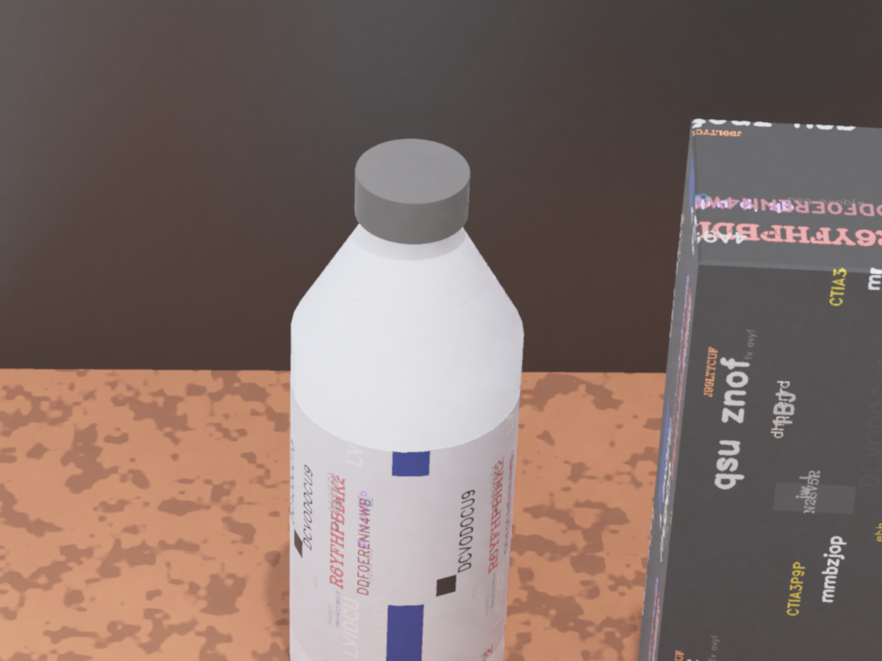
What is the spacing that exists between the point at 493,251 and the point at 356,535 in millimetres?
170

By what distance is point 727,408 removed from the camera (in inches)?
29.19

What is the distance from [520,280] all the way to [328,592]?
0.169 meters

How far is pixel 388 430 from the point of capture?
2.676 ft

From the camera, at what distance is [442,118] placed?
953 mm

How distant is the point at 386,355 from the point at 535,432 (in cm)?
18.9

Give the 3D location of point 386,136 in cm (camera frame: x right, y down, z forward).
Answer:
(-1.7, -6.0, 95.6)

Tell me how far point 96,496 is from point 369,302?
0.184 m

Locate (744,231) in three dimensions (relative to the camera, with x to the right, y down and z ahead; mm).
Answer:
(72, -23, 725)

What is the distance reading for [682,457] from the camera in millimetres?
751

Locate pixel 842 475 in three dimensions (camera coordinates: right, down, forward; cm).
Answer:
(9.8, 3.6, 75.3)

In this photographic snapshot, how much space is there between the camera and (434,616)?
858 mm

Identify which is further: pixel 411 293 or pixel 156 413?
pixel 156 413

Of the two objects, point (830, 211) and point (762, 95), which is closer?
point (830, 211)

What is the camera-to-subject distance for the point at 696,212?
0.732 metres

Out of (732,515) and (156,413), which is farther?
(156,413)

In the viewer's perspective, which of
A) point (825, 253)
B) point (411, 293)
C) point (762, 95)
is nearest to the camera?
point (825, 253)

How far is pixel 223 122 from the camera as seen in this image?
3.120 feet

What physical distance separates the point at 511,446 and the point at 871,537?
0.120 meters

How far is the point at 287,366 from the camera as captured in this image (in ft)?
3.314

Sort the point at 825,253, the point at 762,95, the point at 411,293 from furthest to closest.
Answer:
1. the point at 762,95
2. the point at 411,293
3. the point at 825,253

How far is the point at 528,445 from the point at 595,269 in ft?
0.199

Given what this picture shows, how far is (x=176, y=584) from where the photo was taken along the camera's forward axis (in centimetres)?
92.7
